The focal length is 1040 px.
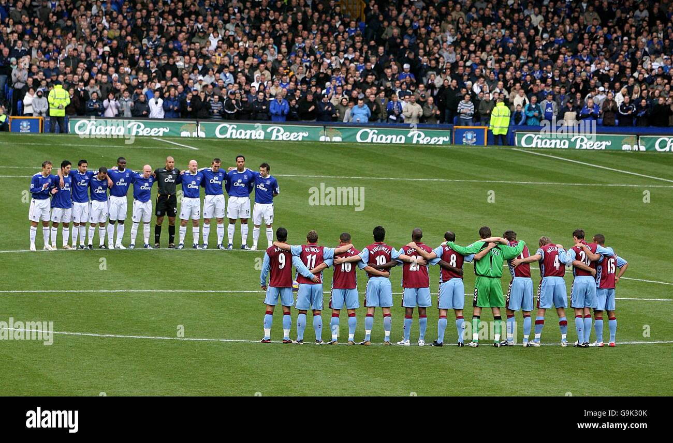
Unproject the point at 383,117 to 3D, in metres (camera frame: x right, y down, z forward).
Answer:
(1.97, -4.38, 43.81)

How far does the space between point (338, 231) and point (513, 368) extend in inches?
484

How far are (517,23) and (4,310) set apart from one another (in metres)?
35.4

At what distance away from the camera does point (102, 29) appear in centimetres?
4462

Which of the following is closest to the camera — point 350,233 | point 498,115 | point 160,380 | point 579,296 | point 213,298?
point 160,380

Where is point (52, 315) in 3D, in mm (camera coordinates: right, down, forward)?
(-5539, 1828, 20312)

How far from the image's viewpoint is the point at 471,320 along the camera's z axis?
66.7 ft

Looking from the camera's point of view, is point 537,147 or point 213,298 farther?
point 537,147

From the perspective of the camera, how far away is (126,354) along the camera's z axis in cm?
1755

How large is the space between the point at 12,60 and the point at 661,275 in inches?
1127

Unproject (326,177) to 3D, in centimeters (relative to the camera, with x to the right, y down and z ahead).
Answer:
(-35, -152, 3594)

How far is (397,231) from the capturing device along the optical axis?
2908 centimetres

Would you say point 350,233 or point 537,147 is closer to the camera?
point 350,233

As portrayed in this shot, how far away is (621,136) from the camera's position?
143 feet

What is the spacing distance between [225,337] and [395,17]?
3285 centimetres

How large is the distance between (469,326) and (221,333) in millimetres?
4944

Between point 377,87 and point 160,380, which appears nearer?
point 160,380

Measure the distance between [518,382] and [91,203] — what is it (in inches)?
559

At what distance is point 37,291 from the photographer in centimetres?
2227

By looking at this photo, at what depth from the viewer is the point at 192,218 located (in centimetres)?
2761

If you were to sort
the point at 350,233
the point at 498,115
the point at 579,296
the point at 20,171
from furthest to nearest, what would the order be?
the point at 498,115, the point at 20,171, the point at 350,233, the point at 579,296

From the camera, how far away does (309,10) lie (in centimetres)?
4906

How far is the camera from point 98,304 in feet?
70.0
